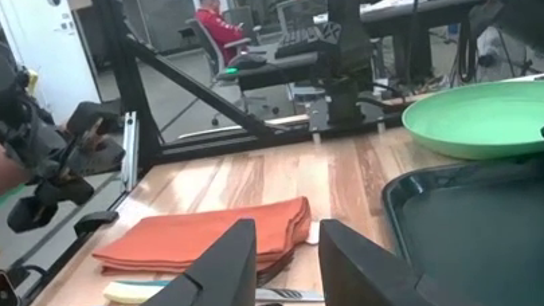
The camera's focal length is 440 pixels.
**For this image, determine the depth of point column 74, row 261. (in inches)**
Point column 74, row 261 sits about 20.5 inches away.

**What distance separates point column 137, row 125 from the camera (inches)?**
That's 30.2 inches.

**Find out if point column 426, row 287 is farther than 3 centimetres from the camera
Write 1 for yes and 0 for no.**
1

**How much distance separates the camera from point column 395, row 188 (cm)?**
The depth is 49.4 centimetres.

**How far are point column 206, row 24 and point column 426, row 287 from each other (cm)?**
Close to 376.8 centimetres.

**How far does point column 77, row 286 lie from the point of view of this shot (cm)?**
Its depth is about 46.2 centimetres.

